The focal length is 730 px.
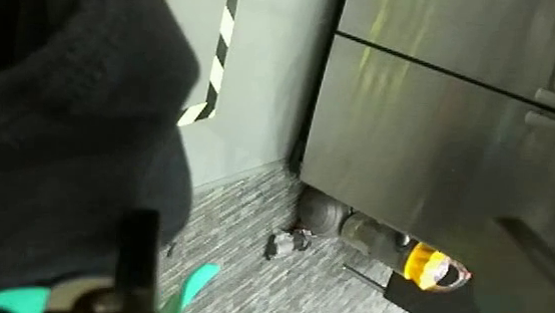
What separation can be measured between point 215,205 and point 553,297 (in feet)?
5.682

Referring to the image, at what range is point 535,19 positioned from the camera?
5.397ft

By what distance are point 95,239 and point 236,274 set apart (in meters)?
1.941

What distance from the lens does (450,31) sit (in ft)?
5.754

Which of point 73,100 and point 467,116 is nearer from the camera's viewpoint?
point 73,100

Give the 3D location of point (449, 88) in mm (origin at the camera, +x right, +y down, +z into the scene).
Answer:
(396, -157, 1774)

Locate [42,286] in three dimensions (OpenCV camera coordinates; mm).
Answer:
(-52, 29, 158)

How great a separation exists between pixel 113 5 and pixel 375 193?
71.63 inches

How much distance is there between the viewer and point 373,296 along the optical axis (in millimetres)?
2914

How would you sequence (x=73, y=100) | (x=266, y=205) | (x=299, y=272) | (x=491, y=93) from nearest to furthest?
(x=73, y=100)
(x=491, y=93)
(x=266, y=205)
(x=299, y=272)

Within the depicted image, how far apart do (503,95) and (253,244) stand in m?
0.783

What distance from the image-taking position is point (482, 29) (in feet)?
5.615

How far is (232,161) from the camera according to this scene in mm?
1839

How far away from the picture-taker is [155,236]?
5.63 inches

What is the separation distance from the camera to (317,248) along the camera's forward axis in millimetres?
2395

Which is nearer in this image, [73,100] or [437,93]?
[73,100]

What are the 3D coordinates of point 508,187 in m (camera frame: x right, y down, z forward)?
(0.519, 0.071, 1.736)

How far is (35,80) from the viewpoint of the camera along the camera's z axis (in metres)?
0.145

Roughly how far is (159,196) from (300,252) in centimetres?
216.7

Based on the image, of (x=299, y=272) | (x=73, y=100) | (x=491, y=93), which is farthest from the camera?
(x=299, y=272)

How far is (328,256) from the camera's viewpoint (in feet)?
8.133

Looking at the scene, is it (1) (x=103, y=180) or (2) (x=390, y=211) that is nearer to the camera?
(1) (x=103, y=180)

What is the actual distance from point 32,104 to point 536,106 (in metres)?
1.640
